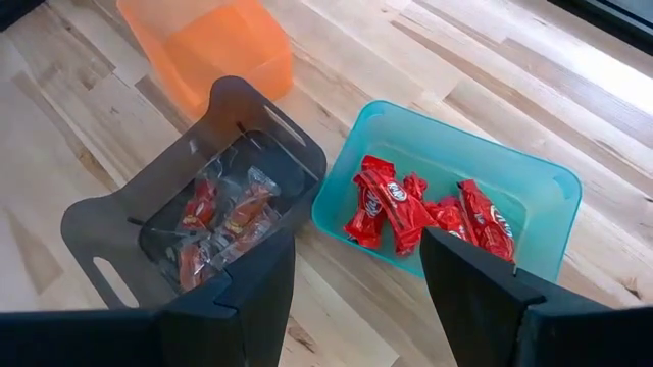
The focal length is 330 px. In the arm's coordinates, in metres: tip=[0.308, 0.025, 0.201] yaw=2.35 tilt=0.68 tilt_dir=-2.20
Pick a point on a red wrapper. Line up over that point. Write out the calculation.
Red wrapper: pixel (491, 227)
Going straight down, the gripper lands at: (374, 275)
Gap right in the image ~ 0.104 m
Gap up in the image ~ 0.039 m
Image right, in the arm's axes = (cos(yaw), sin(yaw)) = (cos(2.35), sin(2.35)) = (-0.703, 0.711)
Image up, in the arm's axes = (-sin(yaw), cos(yaw)) = (-0.711, -0.703)
Move = gap right * image right + gap up * image up = 0.104 * (-0.703, 0.711) + 0.039 * (-0.711, -0.703) = (-0.101, 0.047) m
Target = tip + move = (0.308, 0.025) + (-0.101, 0.047) = (0.207, 0.072) m
Length of the move = sqrt((-0.101)**2 + 0.047**2) = 0.111 m
Already lined up (within 0.02 m)? 0.111 >= 0.02, so no
